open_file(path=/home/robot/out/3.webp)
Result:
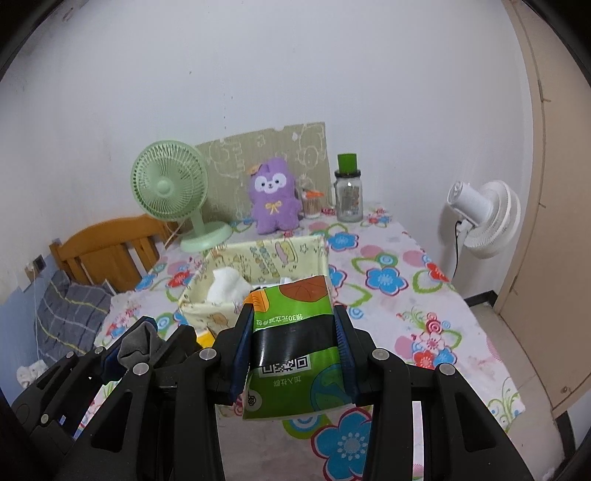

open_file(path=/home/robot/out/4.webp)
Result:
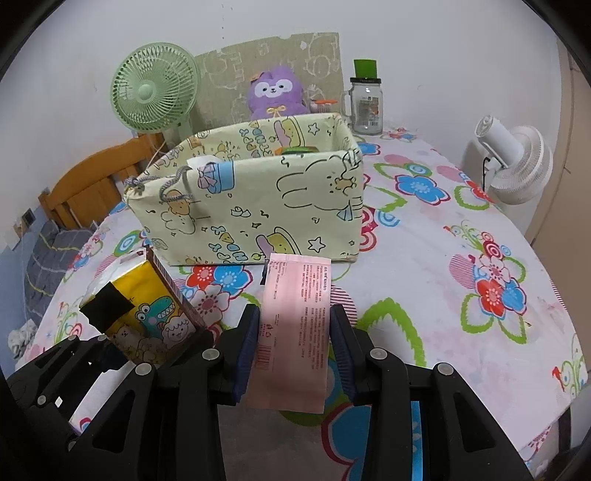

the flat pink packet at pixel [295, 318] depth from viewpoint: 117 mm
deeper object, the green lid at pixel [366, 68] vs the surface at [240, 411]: the green lid at pixel [366, 68]
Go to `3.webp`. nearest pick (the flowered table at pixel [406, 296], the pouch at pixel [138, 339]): the pouch
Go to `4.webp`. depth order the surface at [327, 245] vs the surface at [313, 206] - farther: the surface at [327, 245]
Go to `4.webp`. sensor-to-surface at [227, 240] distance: 180 mm
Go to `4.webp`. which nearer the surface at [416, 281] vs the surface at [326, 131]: the surface at [416, 281]
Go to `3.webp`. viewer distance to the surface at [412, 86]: 522 mm
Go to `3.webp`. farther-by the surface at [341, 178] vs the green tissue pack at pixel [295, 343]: 472 mm
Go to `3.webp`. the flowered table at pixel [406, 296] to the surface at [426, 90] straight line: 694 mm
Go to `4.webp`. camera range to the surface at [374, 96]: 387 mm
